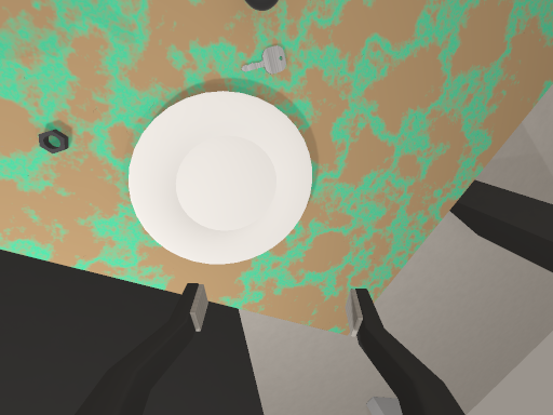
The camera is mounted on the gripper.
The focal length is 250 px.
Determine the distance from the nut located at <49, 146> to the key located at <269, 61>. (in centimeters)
about 23.6cm
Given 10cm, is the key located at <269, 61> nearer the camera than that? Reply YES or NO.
NO
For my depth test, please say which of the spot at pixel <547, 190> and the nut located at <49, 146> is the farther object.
the spot at pixel <547, 190>
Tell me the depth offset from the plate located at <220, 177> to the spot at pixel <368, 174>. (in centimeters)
about 7.4cm
